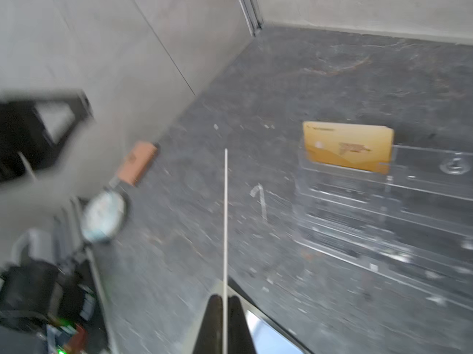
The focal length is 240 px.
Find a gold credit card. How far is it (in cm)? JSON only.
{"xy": [349, 145], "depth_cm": 27.4}
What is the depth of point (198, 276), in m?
0.38
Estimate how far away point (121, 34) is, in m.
0.58
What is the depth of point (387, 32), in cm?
48.0
